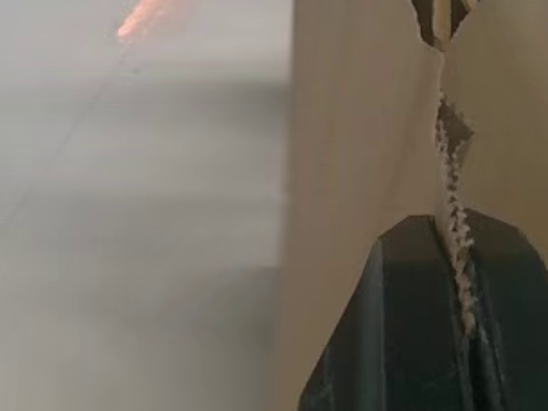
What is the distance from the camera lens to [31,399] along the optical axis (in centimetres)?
27.3

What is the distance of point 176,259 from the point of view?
1.046 ft

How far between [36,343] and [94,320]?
0.023 m

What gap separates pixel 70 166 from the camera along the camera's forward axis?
407 millimetres

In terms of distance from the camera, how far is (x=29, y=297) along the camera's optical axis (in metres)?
0.322

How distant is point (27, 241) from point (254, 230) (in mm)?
112

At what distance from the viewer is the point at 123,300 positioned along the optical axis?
0.999 feet

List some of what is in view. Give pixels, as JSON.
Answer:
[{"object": "bag", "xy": [396, 130]}]

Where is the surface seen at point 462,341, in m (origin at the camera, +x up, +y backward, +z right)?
(-0.013, -0.064, 0.017)

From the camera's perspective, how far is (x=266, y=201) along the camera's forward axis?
0.338 meters

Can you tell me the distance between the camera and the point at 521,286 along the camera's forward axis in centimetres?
6.8

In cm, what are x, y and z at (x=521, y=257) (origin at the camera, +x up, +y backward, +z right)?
(-0.5, -7.2, 2.6)

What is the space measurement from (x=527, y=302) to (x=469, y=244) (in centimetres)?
1.0

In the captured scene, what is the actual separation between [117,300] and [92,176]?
0.352 feet

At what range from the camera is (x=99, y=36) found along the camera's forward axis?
56.2cm
